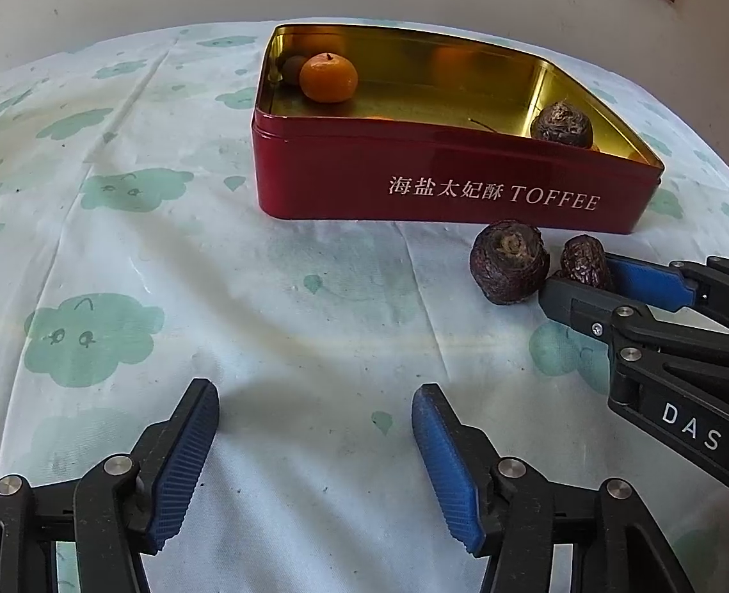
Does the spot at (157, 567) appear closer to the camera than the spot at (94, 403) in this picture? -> Yes.
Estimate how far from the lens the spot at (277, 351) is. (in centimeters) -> 13.5 centimetres.
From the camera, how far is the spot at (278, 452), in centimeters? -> 11.3 centimetres.
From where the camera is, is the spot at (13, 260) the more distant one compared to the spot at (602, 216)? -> No.
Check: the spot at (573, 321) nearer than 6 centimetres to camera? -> No.
